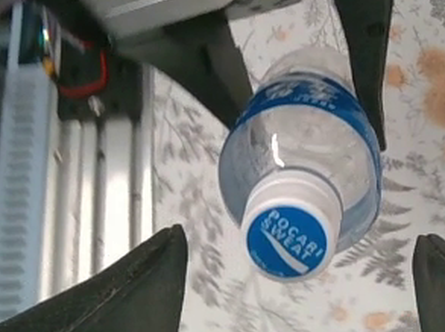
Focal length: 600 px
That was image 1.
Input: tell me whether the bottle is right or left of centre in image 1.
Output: right
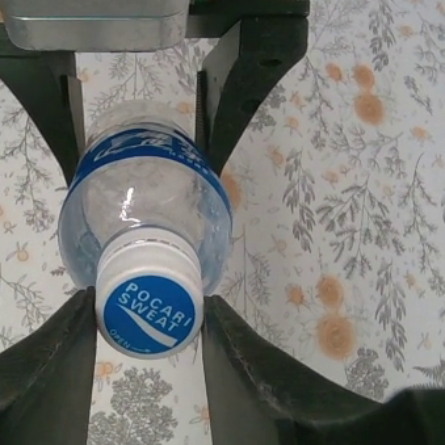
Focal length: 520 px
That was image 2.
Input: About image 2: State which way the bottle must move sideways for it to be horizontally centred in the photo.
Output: right
